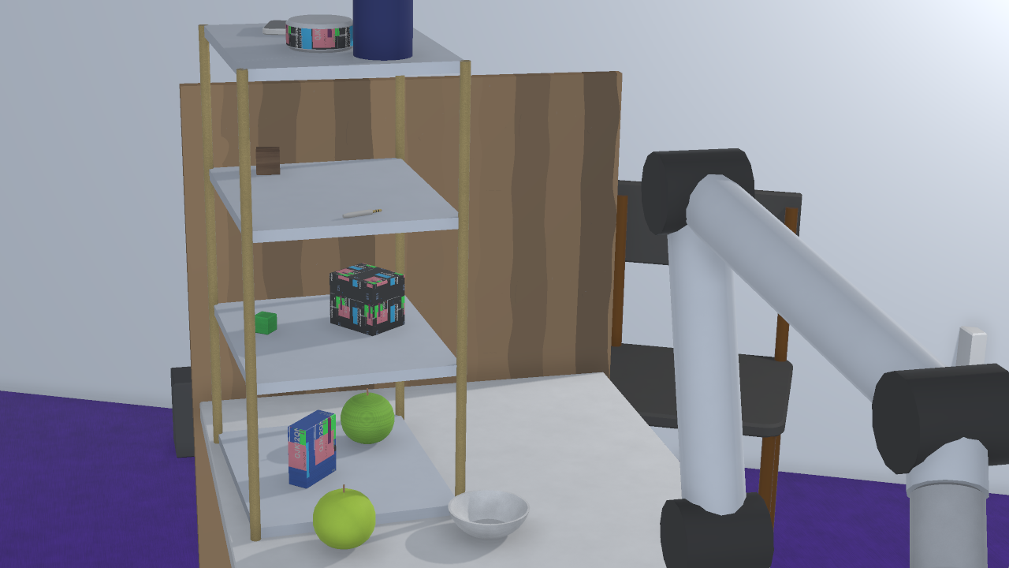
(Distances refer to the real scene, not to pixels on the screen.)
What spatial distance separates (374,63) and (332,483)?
59.4 cm

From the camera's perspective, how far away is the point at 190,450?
171.46 inches

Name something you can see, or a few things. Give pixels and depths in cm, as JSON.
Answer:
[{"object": "cube", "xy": [267, 160], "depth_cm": 224.4}]

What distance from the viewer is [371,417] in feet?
7.655

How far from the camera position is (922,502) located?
1427mm

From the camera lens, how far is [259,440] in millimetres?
2375

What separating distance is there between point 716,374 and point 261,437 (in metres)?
0.820

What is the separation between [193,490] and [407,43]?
7.867ft

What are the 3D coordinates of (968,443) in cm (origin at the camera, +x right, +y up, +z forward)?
(39.8, -13.7, 143.6)

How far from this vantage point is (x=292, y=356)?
7.047ft

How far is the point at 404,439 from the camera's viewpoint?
2.391 metres

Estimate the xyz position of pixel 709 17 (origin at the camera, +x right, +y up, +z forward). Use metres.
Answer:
(0.495, 0.642, 4.040)

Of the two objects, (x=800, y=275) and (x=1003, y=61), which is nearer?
(x=800, y=275)

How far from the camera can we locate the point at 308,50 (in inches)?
80.18

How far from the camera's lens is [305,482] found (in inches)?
87.52

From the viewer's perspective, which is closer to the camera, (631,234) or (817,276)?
(817,276)

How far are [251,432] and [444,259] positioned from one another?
23.53 inches

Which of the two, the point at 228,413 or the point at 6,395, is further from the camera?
the point at 6,395
